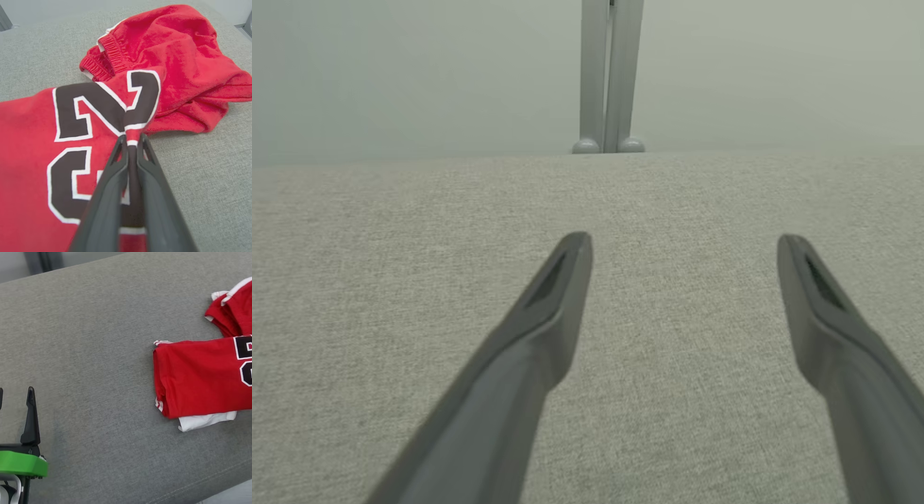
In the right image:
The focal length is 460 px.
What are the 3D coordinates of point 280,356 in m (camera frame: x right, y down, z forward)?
(-0.122, 0.042, 0.206)

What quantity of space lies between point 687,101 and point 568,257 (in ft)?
2.044

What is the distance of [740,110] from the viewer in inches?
26.50

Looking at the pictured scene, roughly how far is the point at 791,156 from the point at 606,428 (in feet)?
1.026

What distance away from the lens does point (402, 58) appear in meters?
0.573

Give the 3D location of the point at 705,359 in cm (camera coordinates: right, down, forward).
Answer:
(5.3, 4.8, 20.1)

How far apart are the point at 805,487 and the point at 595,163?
0.263 m

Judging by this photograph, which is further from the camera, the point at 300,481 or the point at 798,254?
the point at 300,481

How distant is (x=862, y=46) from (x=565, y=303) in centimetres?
77.3

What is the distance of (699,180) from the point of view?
1.102 ft

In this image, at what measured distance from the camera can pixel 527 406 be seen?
7.6cm

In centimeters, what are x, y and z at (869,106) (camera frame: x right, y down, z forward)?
(48.0, -25.1, 70.2)

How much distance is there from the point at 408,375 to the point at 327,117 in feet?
1.700

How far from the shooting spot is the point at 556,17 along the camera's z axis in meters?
0.566

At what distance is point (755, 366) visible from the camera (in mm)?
197

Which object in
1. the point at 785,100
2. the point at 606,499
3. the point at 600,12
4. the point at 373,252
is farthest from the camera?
the point at 785,100

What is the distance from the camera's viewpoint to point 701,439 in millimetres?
173

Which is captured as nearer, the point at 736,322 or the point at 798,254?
the point at 798,254

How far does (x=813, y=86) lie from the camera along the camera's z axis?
0.666 meters

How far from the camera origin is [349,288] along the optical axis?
0.775ft

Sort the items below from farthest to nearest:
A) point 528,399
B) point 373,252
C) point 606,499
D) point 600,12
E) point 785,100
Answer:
point 785,100 > point 600,12 > point 373,252 > point 606,499 > point 528,399

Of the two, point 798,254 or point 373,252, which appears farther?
point 373,252

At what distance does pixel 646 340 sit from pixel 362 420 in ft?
0.371
